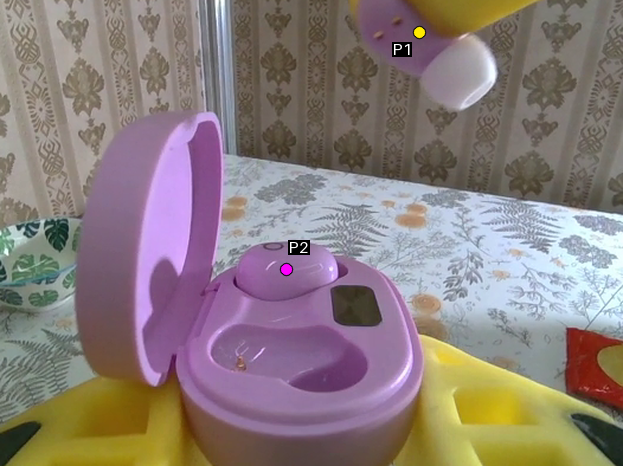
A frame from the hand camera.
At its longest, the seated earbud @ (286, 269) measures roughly 21 millimeters.
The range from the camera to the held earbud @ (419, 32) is 75 millimeters.
